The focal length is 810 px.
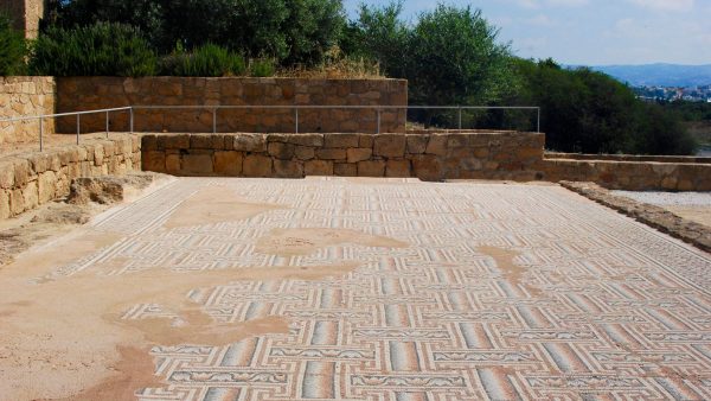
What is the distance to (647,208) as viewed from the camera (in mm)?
10539

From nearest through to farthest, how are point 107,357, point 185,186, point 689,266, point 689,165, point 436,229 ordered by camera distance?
point 107,357
point 689,266
point 436,229
point 185,186
point 689,165

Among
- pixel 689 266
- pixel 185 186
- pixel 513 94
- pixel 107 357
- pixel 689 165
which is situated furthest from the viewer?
pixel 513 94

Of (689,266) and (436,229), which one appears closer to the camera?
(689,266)

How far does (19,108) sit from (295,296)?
1026cm

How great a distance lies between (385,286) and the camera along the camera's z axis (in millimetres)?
6312

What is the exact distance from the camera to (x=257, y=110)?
16.8 m

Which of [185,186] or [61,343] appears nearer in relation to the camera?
[61,343]

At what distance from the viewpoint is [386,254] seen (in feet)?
24.7

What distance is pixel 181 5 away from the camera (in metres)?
20.7

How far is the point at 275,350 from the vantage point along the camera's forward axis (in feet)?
15.5

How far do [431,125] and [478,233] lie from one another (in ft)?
64.6

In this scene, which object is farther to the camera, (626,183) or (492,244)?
(626,183)

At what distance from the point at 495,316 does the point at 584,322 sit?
1.93 ft

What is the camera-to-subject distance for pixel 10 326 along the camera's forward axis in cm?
504

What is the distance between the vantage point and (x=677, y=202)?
1575 centimetres

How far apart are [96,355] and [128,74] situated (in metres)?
13.1

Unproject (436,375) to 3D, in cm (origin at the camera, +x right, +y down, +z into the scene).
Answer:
(44, 95, 438)

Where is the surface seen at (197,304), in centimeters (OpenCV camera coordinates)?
(-111, 73, 569)

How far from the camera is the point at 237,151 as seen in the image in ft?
51.0

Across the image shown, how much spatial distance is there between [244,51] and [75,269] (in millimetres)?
14575

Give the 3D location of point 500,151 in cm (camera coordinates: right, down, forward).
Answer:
(302, -102, 1688)

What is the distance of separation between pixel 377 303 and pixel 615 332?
5.36 ft
